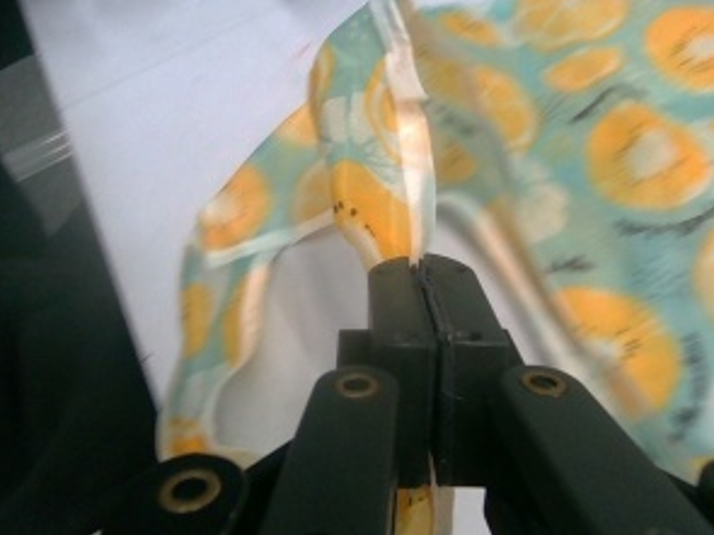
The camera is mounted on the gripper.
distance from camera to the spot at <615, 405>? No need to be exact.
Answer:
From the viewpoint of this photo, the spot at <615, 405> is 16 centimeters away.
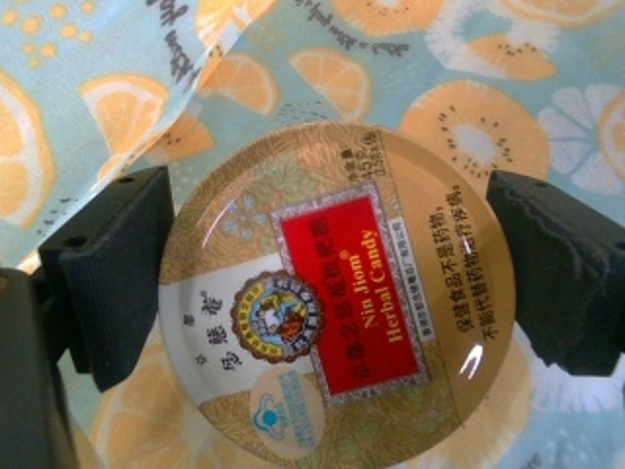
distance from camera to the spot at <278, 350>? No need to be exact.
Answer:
From the viewpoint of this photo, the spot at <278, 350> is 8 centimeters away.
